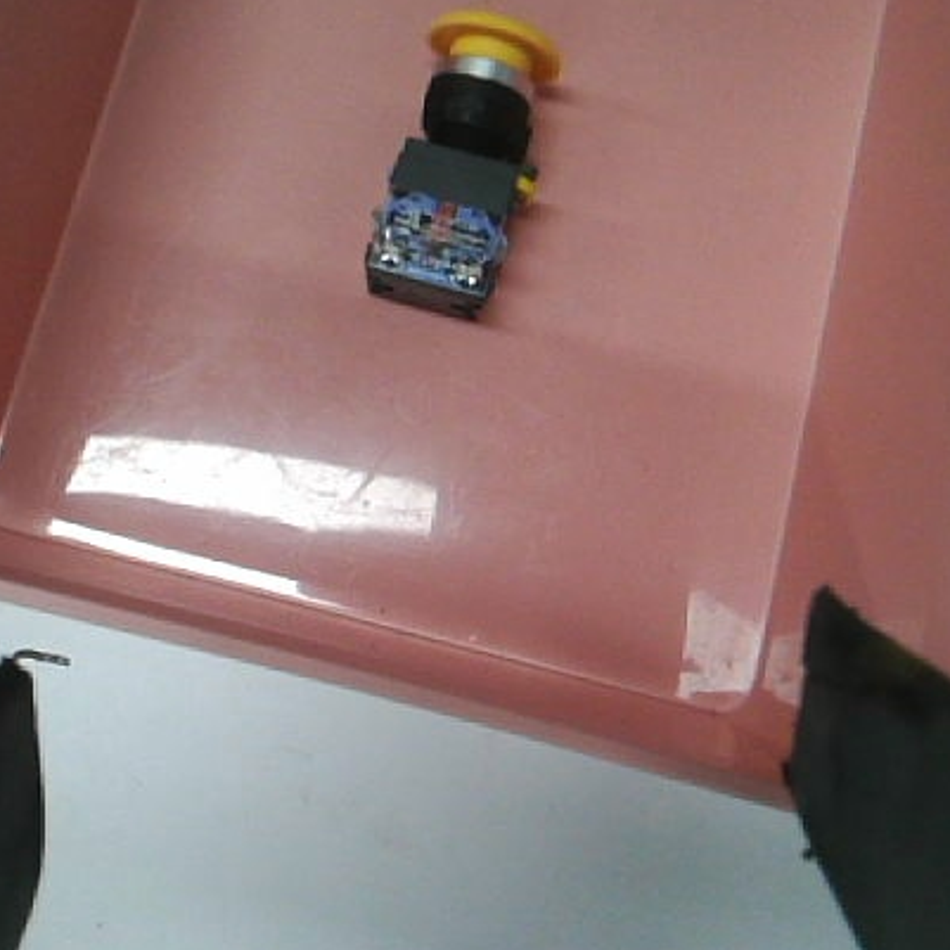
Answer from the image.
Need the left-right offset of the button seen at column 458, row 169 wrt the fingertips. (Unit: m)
right by 0.015 m
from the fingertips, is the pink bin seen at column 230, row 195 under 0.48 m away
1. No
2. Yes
2.
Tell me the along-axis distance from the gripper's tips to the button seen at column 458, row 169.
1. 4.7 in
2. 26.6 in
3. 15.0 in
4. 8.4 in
4.
